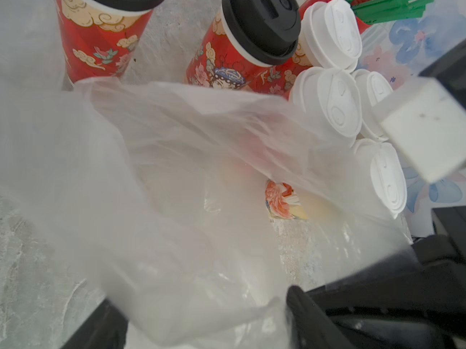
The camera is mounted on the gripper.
What is the fingertip distance to the white-lidded cup near column 325, row 94?
(A) 14 cm
(B) 20 cm
(B)
